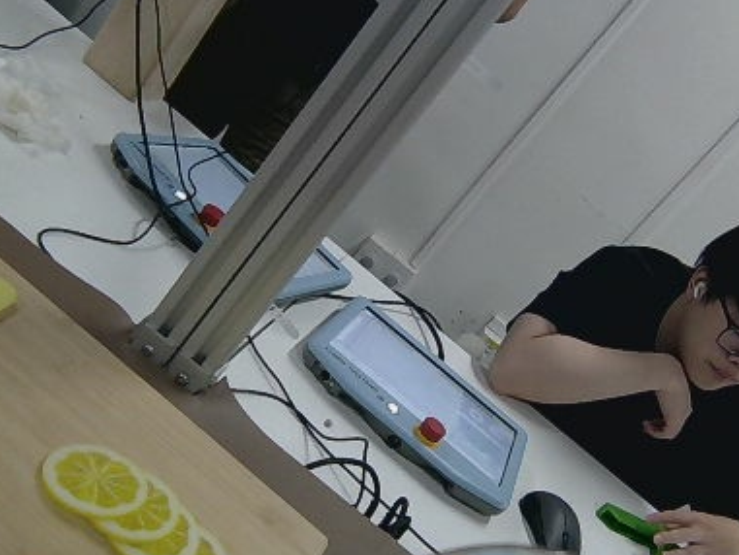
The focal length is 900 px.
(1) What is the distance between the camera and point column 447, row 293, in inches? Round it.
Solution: 104
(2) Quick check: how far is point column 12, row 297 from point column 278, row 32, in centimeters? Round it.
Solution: 107
